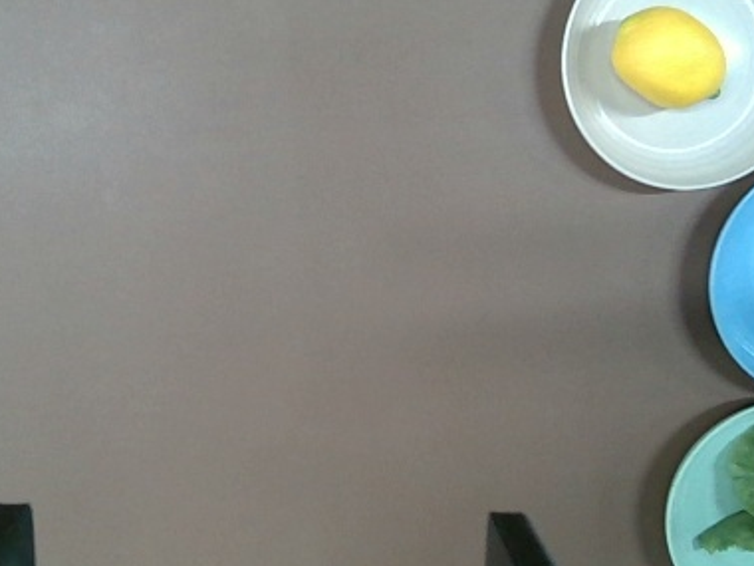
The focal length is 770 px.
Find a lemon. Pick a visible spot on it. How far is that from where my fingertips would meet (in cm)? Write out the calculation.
Where the fingertips would meet: pixel (261, 549), depth ~ 16.4 cm
Lemon: pixel (667, 52), depth ~ 52.9 cm
Ahead = object depth - fingertip depth = 52.9 - 16.4 = 36.5 cm
Right of the fingertips ~ 25.8 cm
Down from the fingertips ~ -20.5 cm
Total distance = sqrt(ahead**2 + right**2 + down**2) = sqrt(36.5**2 + 25.8**2 + (-20.5)**2) = 49.2 cm
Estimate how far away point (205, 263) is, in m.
0.610
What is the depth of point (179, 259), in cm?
60.9
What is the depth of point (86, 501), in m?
0.635
